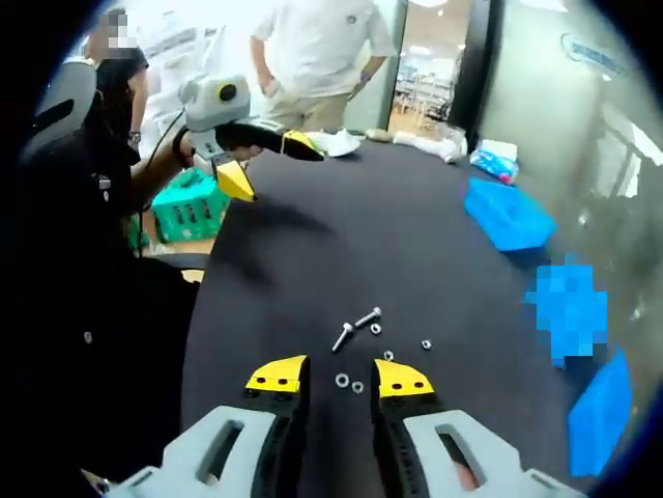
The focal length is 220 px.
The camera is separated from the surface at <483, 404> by 12.4 cm.
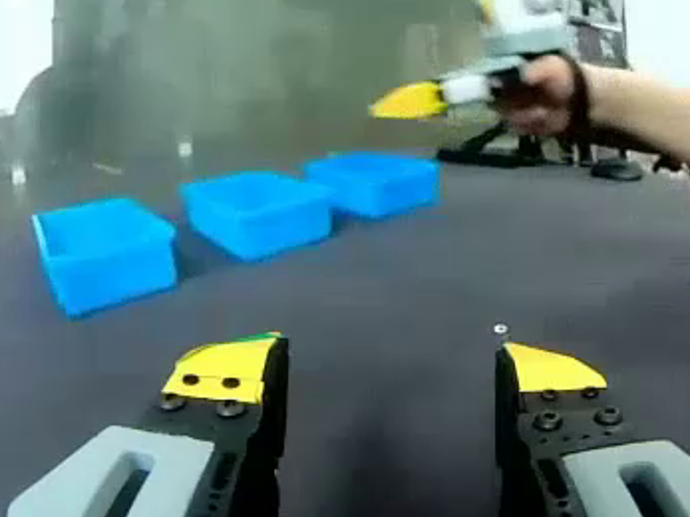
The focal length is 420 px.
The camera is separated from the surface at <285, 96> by 74.9 cm.
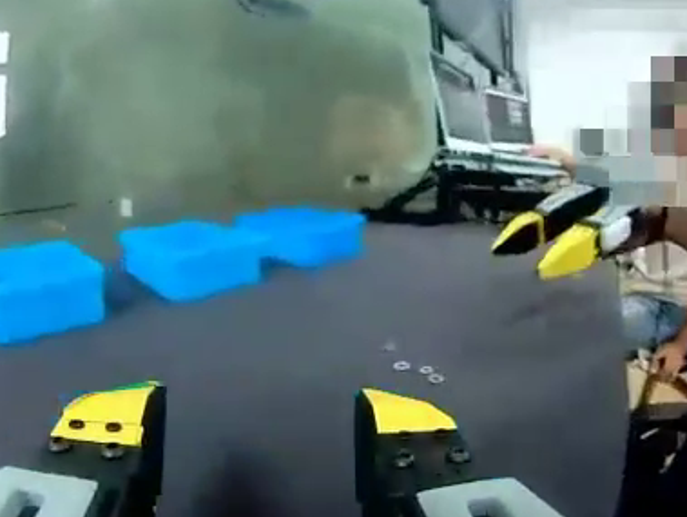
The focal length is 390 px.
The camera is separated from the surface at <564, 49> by 210.8 cm.
